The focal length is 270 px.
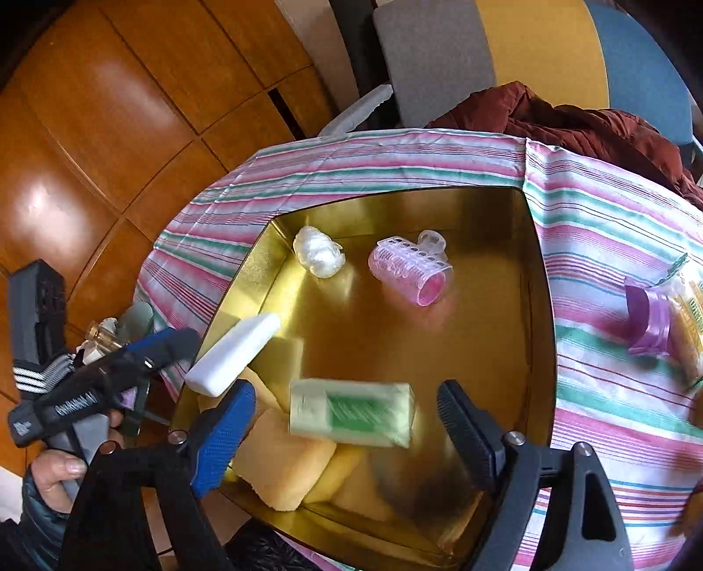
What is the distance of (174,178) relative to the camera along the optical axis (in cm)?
70.4

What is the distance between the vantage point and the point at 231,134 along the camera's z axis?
2.661 ft

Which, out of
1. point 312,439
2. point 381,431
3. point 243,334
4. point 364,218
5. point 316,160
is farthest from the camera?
point 316,160

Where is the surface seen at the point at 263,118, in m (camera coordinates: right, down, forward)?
(-0.338, -0.785, 0.888)

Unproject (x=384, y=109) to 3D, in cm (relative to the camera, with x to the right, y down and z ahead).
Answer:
(14.6, -74.1, 80.7)

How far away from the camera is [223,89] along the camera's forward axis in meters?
0.702

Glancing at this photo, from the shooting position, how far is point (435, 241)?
0.219 metres

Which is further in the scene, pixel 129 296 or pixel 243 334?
pixel 129 296

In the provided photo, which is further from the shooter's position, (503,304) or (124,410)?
(124,410)

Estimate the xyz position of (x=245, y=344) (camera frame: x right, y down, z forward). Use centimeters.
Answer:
(-8.5, 3.2, 21.9)

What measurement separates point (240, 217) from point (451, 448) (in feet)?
1.654

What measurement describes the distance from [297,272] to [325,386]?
7.30 inches

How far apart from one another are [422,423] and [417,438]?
1.2 centimetres

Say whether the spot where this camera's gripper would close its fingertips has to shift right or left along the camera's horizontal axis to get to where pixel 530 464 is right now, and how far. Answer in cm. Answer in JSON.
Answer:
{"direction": "right", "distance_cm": 5.3}

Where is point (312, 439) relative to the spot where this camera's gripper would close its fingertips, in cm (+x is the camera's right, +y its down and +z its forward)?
(-2.1, 4.6, 2.4)

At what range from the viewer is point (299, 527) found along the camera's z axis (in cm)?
12.8

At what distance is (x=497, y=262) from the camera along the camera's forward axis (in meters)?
0.209

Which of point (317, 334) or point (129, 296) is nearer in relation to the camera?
point (317, 334)

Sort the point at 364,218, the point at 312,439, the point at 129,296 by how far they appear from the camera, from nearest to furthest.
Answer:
the point at 312,439 → the point at 364,218 → the point at 129,296

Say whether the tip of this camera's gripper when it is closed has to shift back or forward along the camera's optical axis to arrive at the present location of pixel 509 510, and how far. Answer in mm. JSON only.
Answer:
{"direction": "back", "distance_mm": 87}

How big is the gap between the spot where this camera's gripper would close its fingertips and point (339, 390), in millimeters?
20

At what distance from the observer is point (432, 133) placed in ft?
1.200

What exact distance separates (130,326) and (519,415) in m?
0.711

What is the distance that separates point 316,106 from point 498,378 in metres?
1.377

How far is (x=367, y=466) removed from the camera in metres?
0.170

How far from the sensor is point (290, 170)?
1.647 ft

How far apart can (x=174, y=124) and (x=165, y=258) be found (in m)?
0.514
